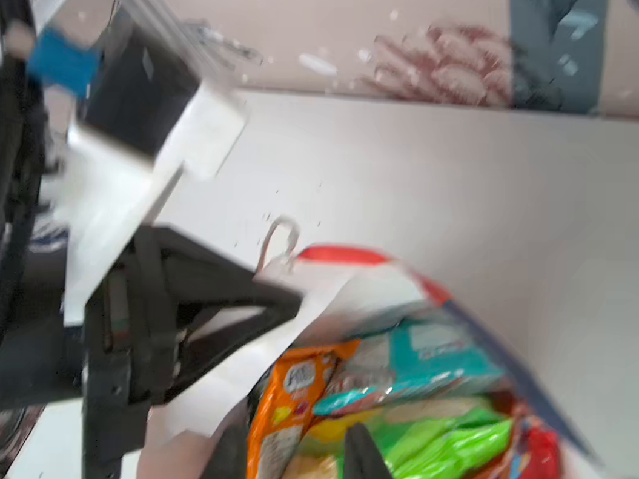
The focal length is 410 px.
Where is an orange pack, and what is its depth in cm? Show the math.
Pixel: (301, 373)
Opposite edges: (256, 412), (301, 437)
Span in pixels = √((301 - 256)² + (437 - 412)²) = 51 px
Actual span ≈ 3.6 cm
Depth = focal length · actual span / span in pixels = 410 · 3.6 / 51 = 28.9 cm
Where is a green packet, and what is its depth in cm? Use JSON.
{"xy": [438, 439], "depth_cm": 23.4}
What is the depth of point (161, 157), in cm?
13.1
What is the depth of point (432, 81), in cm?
55.0
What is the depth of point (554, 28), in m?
0.41
